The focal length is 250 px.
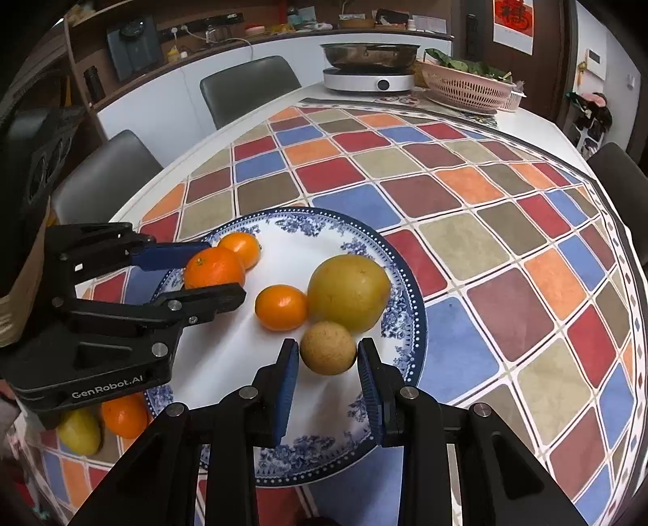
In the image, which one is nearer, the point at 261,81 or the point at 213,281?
the point at 213,281

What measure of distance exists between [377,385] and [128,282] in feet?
0.906

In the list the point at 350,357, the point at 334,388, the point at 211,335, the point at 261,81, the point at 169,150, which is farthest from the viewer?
the point at 169,150

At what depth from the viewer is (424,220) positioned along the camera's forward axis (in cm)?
21.5

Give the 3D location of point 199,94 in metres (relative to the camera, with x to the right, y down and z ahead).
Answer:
(-0.537, -0.768, 0.726)

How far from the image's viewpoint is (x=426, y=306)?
16.7 centimetres

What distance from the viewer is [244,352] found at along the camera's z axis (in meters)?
0.158

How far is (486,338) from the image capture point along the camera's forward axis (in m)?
0.147

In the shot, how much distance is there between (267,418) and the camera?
7.0cm

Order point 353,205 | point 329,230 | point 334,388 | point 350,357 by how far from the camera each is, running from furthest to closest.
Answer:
point 353,205 → point 329,230 → point 334,388 → point 350,357

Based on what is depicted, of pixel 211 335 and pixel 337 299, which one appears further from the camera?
pixel 211 335

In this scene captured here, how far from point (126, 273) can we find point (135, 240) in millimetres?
156

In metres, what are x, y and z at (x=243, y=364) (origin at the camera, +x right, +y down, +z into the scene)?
(-0.056, 0.057, 0.153)

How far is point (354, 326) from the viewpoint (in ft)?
0.436

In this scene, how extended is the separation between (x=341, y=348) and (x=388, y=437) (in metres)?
0.053

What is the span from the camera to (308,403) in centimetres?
13.5

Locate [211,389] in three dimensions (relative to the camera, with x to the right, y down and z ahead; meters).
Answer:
(-0.078, 0.075, 0.143)

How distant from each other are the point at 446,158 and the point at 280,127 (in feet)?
0.960

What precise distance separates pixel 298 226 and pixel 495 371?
0.193m

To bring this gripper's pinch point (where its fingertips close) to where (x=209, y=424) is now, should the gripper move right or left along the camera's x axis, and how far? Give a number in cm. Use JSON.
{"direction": "left", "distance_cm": 4.0}

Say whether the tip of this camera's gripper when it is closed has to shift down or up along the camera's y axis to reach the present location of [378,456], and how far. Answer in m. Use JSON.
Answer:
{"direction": "down", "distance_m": 0.065}

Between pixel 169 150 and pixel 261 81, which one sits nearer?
pixel 261 81

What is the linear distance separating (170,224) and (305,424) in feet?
0.897

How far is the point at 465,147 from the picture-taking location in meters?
0.302

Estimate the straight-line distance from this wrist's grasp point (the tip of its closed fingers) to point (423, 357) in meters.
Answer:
0.055

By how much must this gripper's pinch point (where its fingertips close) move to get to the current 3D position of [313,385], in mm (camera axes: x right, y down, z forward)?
(-10, 28, 13)

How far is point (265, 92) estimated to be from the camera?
63.7cm
